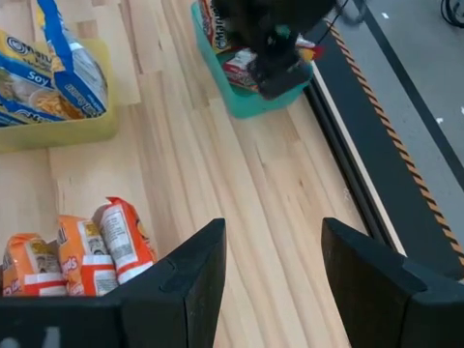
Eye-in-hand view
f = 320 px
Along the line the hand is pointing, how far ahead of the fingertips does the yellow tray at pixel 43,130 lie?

27.9 cm

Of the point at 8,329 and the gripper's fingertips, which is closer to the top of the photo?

the gripper's fingertips

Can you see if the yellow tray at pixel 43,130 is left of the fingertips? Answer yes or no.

yes

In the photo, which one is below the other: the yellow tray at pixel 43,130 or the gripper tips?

the gripper tips

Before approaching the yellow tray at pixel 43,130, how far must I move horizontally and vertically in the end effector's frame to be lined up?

26.2 cm to the left, 2.5 cm down

